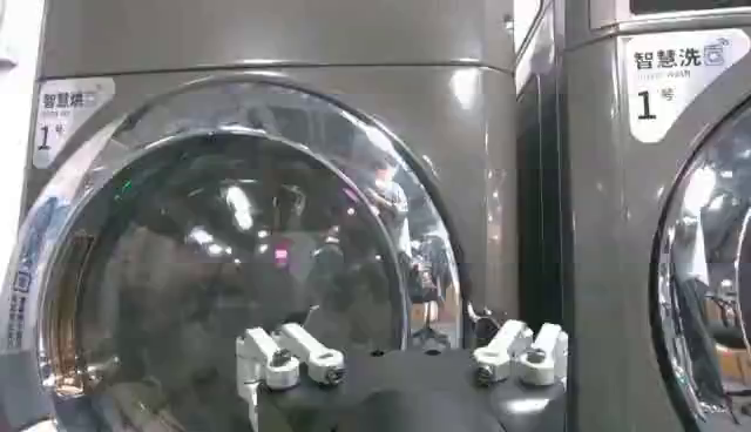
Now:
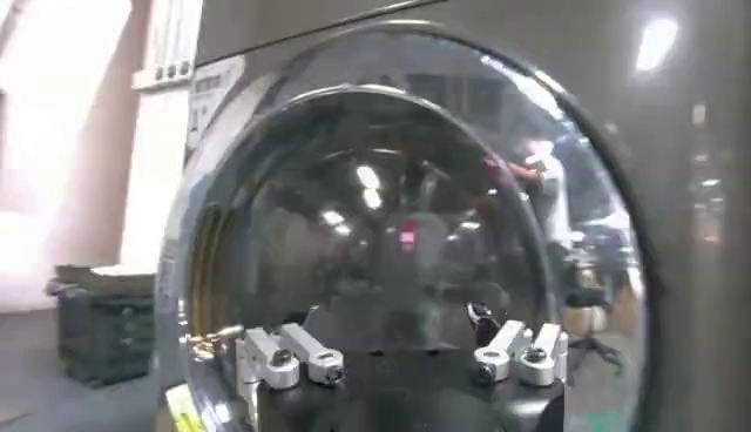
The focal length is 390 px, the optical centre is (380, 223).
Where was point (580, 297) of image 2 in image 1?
[420, 295]
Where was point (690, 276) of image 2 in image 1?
[483, 272]
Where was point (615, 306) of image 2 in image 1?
[444, 300]
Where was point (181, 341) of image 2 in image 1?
[52, 385]
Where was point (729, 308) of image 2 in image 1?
[503, 290]
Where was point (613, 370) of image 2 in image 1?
[444, 339]
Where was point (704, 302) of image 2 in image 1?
[491, 288]
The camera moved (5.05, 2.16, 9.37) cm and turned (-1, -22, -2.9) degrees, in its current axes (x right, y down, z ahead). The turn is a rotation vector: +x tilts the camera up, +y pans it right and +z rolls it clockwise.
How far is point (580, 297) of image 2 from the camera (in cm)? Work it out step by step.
In image 1: (420, 295)
Lens distortion: small
With the camera's turn undone = (420, 295) rotated by (1, 22, 2.9) degrees = (581, 303)
Disparity in y = 303 - 297 = 6 px, too small to triangulate
Depth by eye ~ 29.7 cm
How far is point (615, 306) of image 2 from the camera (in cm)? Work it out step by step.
In image 1: (444, 300)
Lens distortion: small
With the camera's turn undone = (444, 300) rotated by (1, 22, 2.9) degrees = (612, 312)
Disparity in y = 312 - 306 = 6 px, too small to triangulate
Depth by eye ~ 28.8 cm
